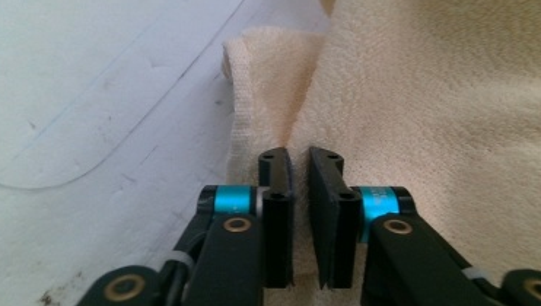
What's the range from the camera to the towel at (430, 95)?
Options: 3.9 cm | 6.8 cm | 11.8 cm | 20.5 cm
11.8 cm
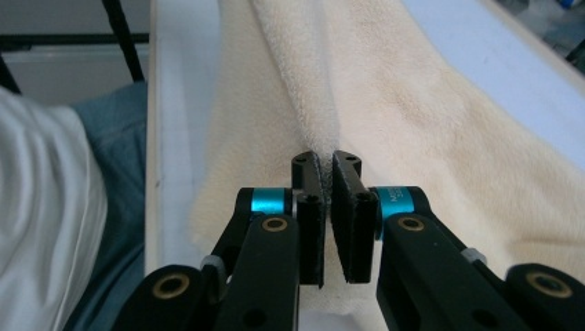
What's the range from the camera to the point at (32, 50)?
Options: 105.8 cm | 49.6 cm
105.8 cm
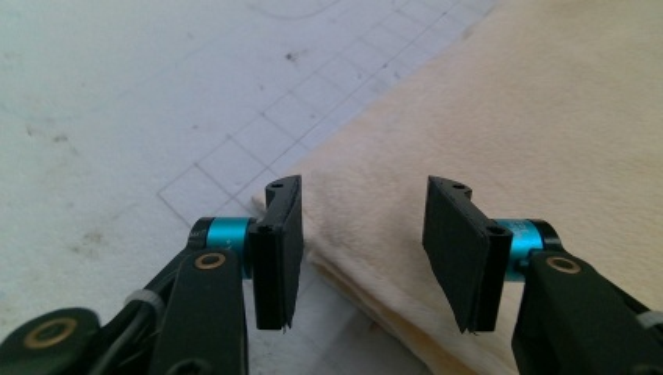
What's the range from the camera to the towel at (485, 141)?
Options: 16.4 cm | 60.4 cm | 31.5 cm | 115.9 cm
16.4 cm
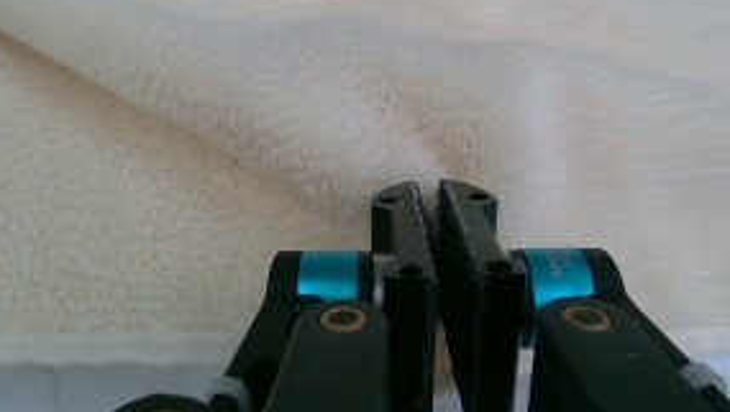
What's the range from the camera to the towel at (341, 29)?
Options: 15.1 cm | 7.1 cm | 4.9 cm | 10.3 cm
15.1 cm
